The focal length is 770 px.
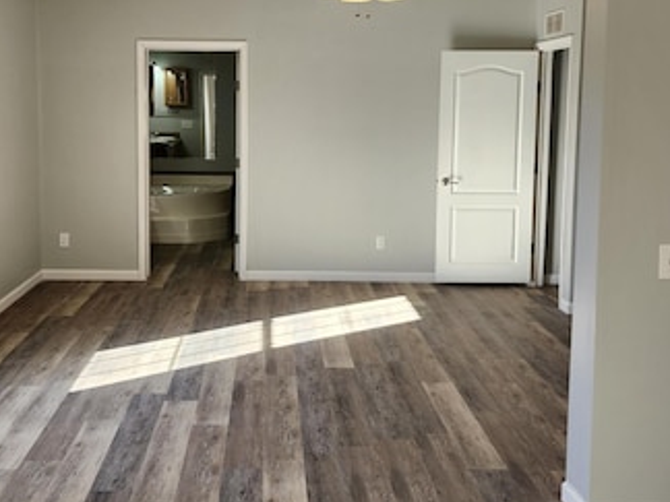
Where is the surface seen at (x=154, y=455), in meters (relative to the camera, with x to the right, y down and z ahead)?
(-0.81, 0.90, 3.46)

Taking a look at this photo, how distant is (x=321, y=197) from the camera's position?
268 inches

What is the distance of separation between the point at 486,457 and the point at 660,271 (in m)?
1.20

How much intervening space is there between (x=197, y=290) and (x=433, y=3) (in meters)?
3.18

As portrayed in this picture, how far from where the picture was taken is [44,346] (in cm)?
497

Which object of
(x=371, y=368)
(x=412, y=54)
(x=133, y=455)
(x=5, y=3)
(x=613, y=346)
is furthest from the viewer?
(x=412, y=54)

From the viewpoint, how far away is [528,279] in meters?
6.91

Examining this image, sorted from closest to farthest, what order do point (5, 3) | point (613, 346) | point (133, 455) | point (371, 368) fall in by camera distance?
1. point (613, 346)
2. point (133, 455)
3. point (371, 368)
4. point (5, 3)

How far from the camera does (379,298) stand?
6.41 metres

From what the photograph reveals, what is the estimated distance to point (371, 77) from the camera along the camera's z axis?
262 inches

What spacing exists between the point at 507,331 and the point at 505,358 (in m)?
0.60

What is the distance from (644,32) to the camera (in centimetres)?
276

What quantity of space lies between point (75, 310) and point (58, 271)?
1.05 meters

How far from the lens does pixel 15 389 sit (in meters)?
4.19

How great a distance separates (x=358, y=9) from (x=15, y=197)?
3.24 metres

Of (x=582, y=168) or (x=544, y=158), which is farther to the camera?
(x=544, y=158)

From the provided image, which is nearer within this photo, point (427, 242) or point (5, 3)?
point (5, 3)

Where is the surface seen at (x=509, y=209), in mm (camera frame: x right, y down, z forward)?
(1497, -370, 6806)

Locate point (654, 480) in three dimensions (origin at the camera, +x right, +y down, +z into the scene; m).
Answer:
(1.17, 0.84, 3.02)

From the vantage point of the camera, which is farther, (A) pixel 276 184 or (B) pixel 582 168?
(A) pixel 276 184

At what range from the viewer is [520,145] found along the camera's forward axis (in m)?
6.72

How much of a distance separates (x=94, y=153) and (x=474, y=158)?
330cm

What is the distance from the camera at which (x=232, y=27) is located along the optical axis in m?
6.48
